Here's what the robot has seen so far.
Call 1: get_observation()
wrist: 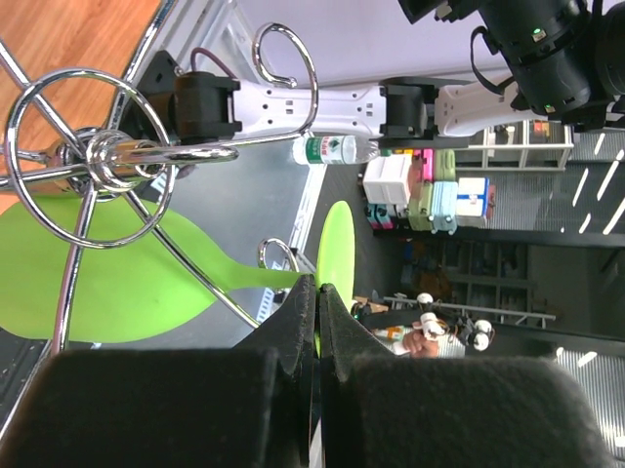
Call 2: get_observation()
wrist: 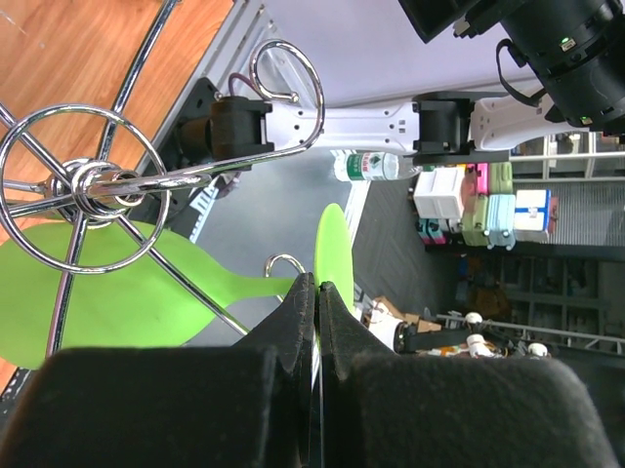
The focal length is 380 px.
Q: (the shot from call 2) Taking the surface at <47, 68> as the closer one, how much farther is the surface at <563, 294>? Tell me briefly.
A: Around 4.02 metres, I think.
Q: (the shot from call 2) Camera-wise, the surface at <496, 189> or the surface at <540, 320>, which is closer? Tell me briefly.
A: The surface at <496, 189> is closer to the camera.
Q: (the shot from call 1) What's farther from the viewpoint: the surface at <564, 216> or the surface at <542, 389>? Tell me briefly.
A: The surface at <564, 216> is the more distant one.
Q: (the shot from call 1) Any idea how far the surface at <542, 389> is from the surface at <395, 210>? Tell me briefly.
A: I get 4.07 metres.
